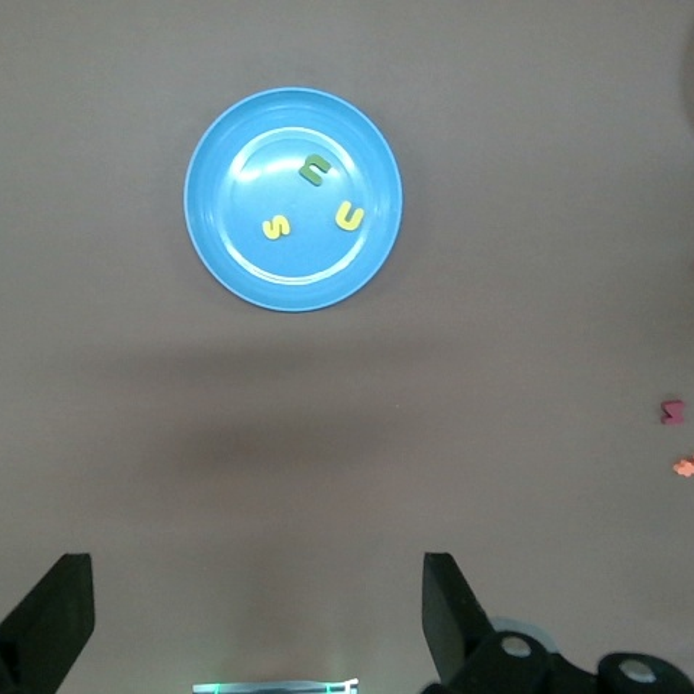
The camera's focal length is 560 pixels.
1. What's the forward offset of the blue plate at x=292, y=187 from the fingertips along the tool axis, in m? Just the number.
0.375
